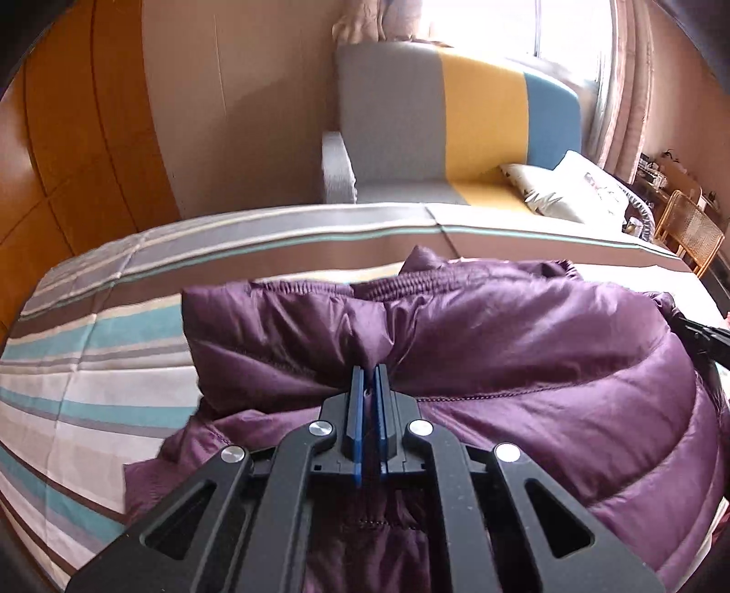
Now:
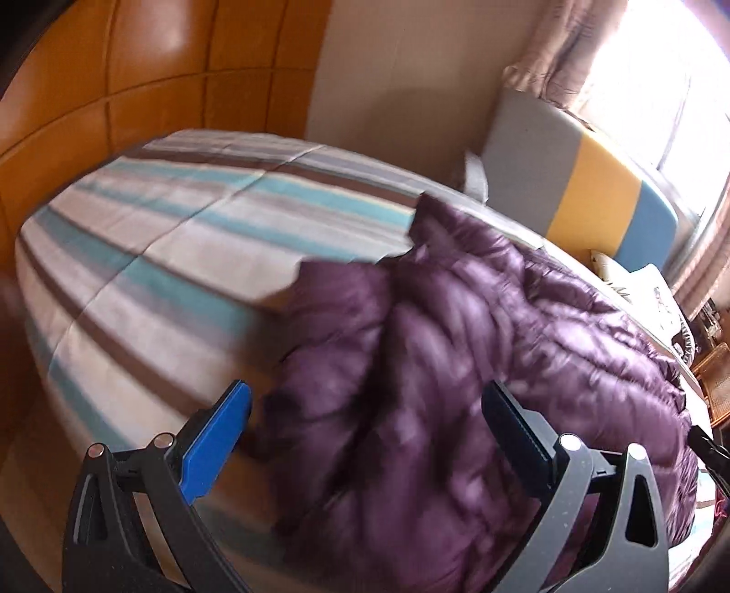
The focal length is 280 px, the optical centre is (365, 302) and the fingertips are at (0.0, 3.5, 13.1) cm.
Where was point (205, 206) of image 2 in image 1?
[63, 395]
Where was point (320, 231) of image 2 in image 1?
[146, 384]
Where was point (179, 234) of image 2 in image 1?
[59, 443]
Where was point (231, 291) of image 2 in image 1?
[107, 502]
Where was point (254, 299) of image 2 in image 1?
[121, 510]
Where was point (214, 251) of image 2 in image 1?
[84, 456]
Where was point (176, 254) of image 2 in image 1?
[64, 470]
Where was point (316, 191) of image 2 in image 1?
[137, 318]
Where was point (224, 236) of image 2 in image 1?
[83, 433]
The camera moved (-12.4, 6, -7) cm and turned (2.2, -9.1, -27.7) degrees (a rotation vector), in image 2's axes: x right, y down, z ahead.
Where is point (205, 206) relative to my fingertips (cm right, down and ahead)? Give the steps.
Match in image 1: (63, 395)
Lens distortion: too large to triangulate
Estimated depth ≈ 26.6 cm
Right of the camera ≈ -18.0 cm
Down from the camera ≈ -10.9 cm
Offset = (right, down, depth) - fingertips = (-18.0, -10.9, 26.6) - (0.0, 3.5, 13.1) = (-18.0, -14.4, 13.5) cm
Would closing now pinch that exact spot? no
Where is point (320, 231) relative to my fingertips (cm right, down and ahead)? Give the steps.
Match in image 1: (146, 384)
Lens distortion: too large to triangulate
Estimated depth ≈ 26.6 cm
Right of the camera ≈ -4.4 cm
Down from the camera ≈ -7.0 cm
Offset = (right, down, depth) - fingertips = (-4.4, -7.0, 26.6) - (0.0, 3.5, 13.1) = (-4.4, -10.5, 13.5) cm
Would closing now pinch that exact spot? no
